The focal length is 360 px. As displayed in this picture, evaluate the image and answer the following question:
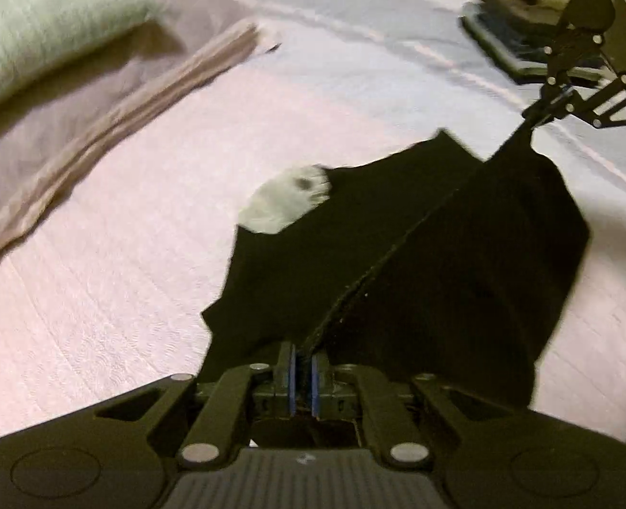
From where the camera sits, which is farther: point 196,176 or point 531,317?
point 196,176

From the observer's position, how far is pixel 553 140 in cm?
50.0

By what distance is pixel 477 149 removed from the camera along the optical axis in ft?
1.557

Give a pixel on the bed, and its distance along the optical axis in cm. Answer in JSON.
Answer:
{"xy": [123, 258], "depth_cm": 38.9}

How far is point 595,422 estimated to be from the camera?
27.0cm

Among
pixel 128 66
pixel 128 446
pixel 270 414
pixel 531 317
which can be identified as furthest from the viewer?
pixel 128 66

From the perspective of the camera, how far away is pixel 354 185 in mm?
407

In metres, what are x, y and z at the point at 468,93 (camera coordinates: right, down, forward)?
(0.277, -0.293, 0.551)

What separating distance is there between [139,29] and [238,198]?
0.332m

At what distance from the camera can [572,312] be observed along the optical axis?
13.31 inches

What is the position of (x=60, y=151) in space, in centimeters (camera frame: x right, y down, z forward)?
(-34.6, -14.9, 38.6)

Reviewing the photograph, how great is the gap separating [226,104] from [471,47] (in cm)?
54.5

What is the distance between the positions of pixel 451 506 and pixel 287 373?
6.8cm

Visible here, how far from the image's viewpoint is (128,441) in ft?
0.197

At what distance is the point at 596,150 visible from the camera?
496mm

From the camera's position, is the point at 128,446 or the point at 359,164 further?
the point at 359,164

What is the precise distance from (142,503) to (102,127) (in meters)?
0.524

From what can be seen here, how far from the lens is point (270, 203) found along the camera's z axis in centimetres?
40.2

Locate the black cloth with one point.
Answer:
(410, 267)
